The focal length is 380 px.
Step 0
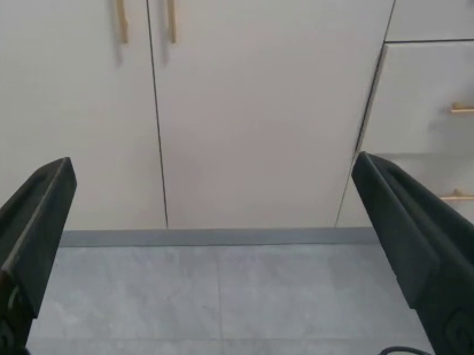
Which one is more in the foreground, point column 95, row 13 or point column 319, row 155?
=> point column 95, row 13
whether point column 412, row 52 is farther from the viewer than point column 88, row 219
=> no
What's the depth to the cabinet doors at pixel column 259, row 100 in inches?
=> 29.8 inches
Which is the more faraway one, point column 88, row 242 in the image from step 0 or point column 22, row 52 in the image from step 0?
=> point column 88, row 242 in the image from step 0
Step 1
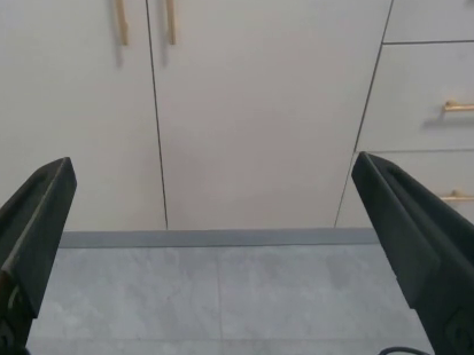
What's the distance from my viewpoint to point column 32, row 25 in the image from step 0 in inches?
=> 24.2 inches
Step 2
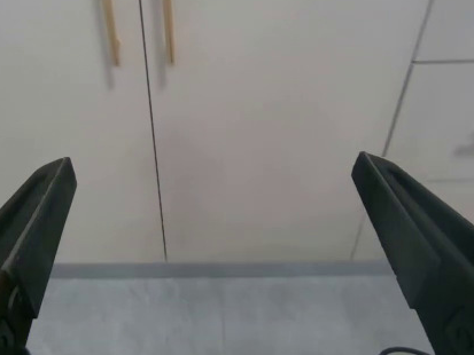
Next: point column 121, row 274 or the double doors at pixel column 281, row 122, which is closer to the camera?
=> the double doors at pixel column 281, row 122
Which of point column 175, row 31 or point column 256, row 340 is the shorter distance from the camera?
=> point column 175, row 31
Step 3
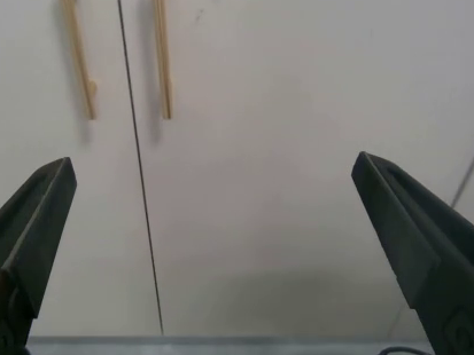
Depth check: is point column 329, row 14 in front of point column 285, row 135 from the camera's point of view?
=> yes
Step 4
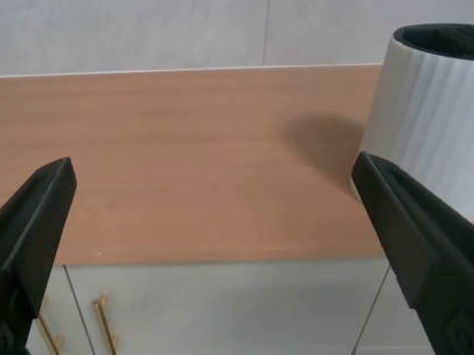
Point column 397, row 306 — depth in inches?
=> 21.5 inches
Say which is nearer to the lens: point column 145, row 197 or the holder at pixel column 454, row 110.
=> the holder at pixel column 454, row 110
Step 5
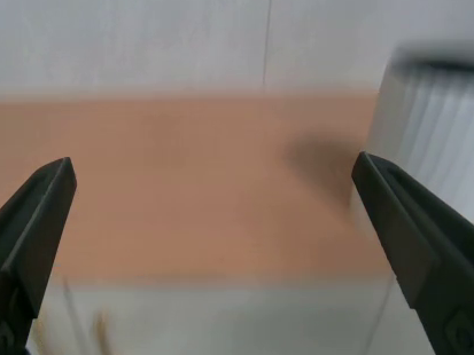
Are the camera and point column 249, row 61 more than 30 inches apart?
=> yes
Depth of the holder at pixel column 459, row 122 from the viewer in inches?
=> 15.5 inches
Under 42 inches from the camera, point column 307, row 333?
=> yes
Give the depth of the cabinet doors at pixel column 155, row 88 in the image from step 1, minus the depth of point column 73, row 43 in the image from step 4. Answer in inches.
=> -4.4 inches
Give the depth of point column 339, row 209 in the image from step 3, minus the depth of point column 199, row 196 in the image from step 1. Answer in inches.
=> -14.4 inches
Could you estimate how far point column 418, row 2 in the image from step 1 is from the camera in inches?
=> 27.2 inches
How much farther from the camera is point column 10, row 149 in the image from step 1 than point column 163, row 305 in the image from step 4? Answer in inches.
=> 10.6 inches
